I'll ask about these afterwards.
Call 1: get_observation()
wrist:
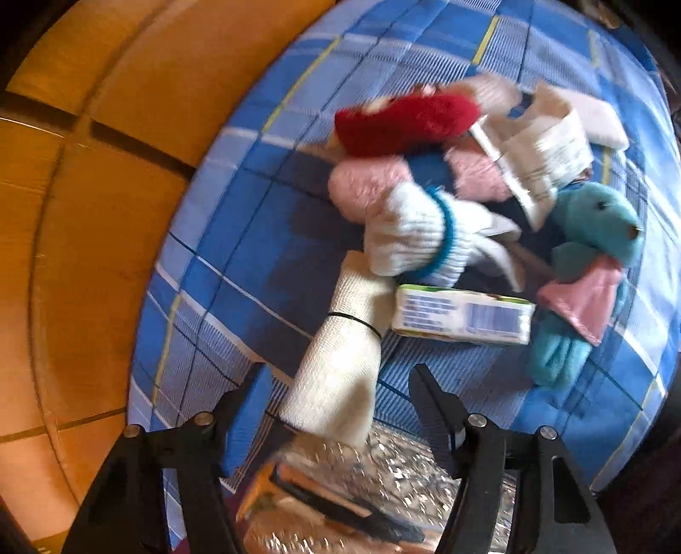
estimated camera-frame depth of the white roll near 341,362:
12.3 cm
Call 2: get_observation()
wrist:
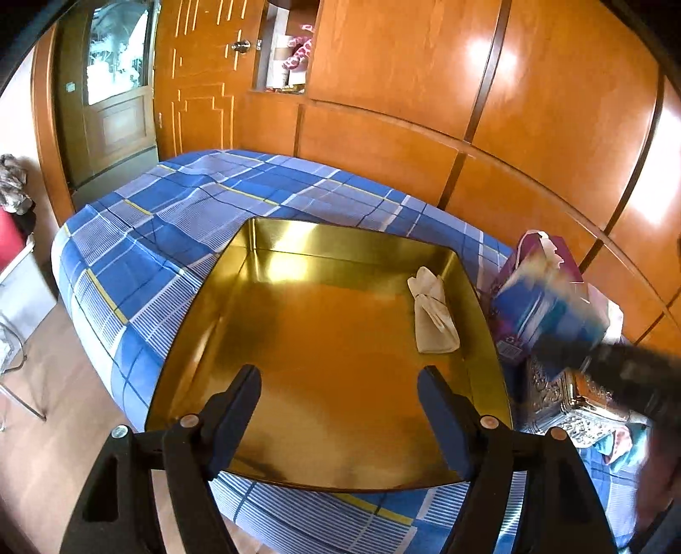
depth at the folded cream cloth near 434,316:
25.6 cm
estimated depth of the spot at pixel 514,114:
31.9 cm
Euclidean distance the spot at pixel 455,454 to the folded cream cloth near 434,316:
20.1 cm
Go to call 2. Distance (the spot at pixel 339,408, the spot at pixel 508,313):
19.3 cm
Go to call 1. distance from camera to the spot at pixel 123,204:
19.3 cm
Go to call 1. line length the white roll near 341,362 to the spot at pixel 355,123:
14.7 cm
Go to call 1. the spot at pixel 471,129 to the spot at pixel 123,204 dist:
31.7 cm
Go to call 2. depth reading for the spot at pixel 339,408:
21.2 cm
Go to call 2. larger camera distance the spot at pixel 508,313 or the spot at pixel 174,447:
the spot at pixel 508,313
